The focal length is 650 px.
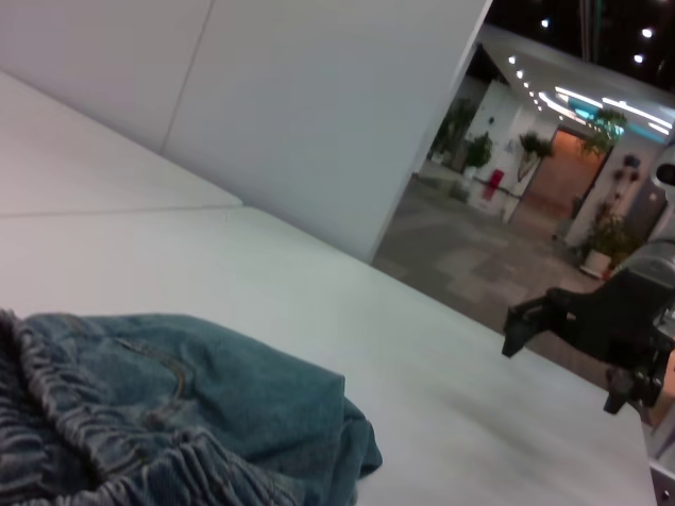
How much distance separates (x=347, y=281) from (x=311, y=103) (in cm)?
29.9

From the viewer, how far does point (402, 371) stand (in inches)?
23.39

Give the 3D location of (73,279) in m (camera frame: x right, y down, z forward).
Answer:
(-0.204, 0.020, 0.502)

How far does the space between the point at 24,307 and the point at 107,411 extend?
0.145 metres

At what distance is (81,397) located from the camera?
32.8cm

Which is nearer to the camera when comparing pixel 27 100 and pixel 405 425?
pixel 405 425

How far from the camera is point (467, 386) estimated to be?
2.042 ft

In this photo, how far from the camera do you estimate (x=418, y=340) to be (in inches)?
27.29

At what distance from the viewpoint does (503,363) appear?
73.4cm

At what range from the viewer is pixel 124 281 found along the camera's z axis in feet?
1.758

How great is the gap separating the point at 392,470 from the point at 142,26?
865 millimetres

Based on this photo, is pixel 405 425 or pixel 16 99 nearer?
pixel 405 425

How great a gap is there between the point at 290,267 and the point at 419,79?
32.9cm

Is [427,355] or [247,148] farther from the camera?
[247,148]

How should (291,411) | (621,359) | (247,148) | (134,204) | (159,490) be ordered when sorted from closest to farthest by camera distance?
(159,490), (291,411), (621,359), (134,204), (247,148)

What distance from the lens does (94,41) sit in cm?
107.5

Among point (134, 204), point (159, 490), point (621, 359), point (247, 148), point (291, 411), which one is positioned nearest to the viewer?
point (159, 490)

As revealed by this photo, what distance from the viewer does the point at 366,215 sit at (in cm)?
94.0

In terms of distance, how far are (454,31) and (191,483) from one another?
28.84 inches

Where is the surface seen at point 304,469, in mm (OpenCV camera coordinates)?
(-19, 123, 369)

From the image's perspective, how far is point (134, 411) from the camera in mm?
351

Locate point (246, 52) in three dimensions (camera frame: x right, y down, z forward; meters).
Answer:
(-0.137, -0.302, 0.979)

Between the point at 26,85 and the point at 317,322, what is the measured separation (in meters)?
0.804
